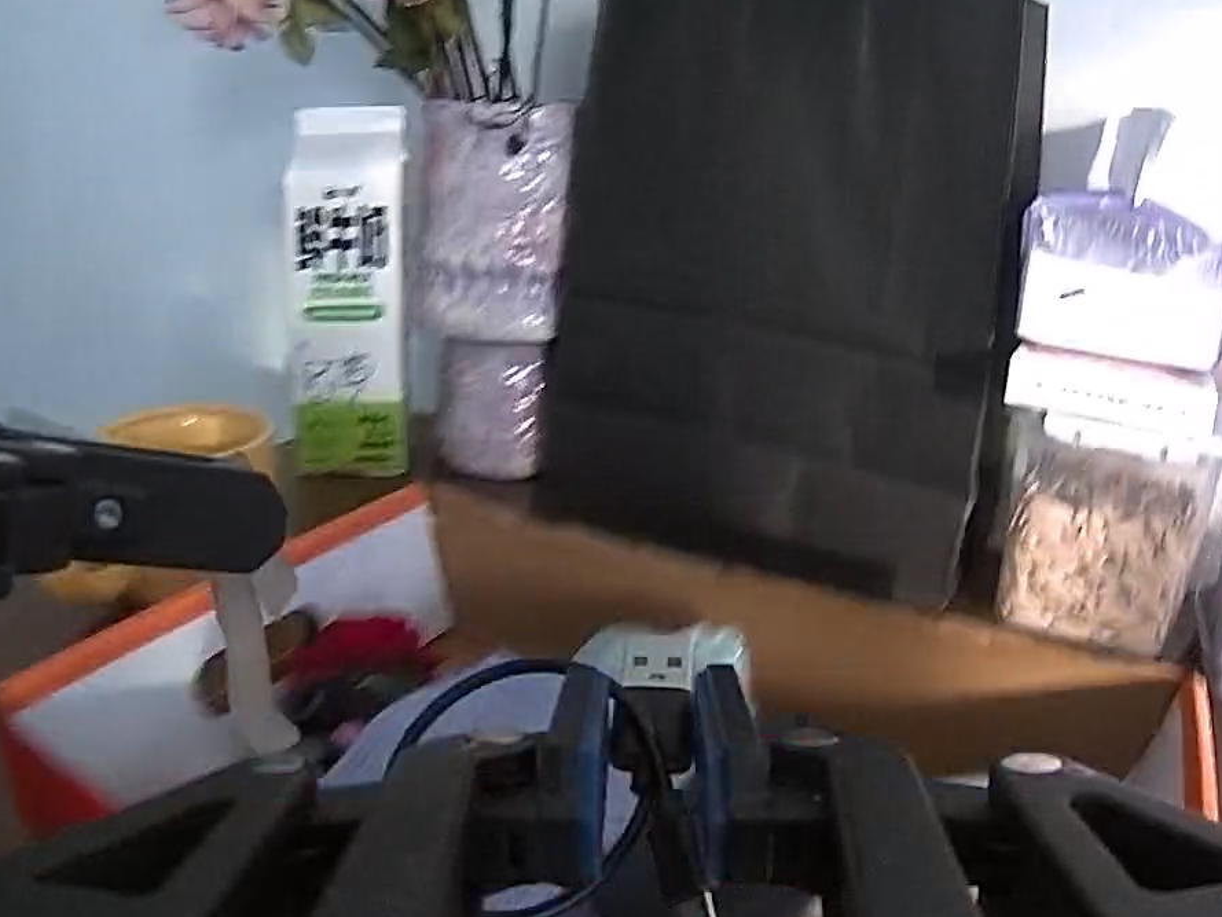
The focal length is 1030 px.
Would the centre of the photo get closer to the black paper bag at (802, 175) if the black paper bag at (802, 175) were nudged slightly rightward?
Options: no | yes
no

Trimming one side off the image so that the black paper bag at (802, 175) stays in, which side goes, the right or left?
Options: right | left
left

